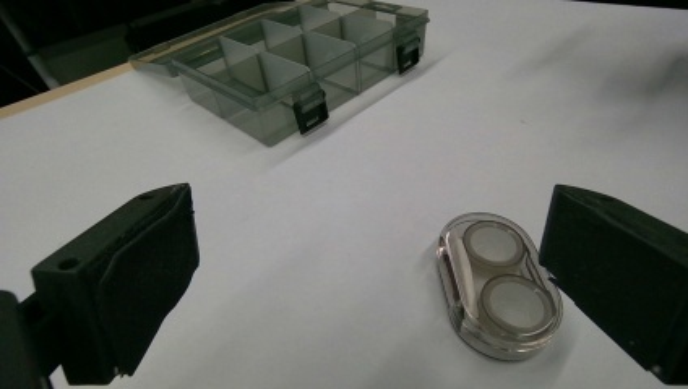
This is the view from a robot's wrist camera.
Note to self: check how much farther the box at (x=284, y=67) is from the camera than the case at (x=497, y=287). Use centimetres. No need to be exact. Answer in a sentence.
The additional distance from the camera to the box at (x=284, y=67), beyond the case at (x=497, y=287), is 12 centimetres.
What is the distance between the camera and the surface at (x=164, y=30) in centimetres? No need to be exact. Answer in a sentence.
The depth of the surface at (x=164, y=30) is 118 centimetres.
Range to the surface at (x=187, y=156) in centimetres? No need to be exact. Answer in a sentence.
The surface at (x=187, y=156) sits 26 centimetres from the camera.
